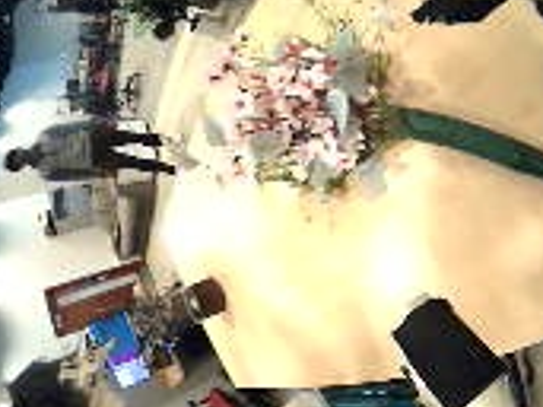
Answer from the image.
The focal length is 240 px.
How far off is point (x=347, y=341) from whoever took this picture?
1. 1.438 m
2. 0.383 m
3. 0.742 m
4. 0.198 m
2. 0.383 m

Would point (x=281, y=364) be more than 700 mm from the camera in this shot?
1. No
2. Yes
1. No

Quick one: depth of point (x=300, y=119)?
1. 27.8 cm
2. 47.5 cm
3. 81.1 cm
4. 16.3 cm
1. 27.8 cm

